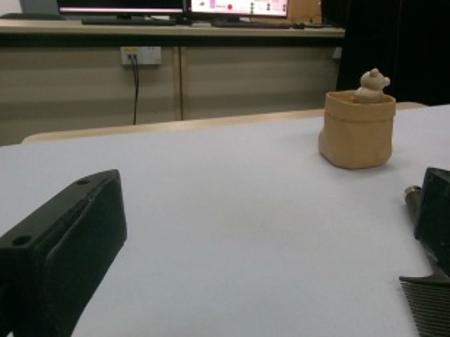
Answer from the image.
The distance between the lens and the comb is 19.8 cm.
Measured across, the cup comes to 7.6 cm.
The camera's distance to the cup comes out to 34.0 cm.
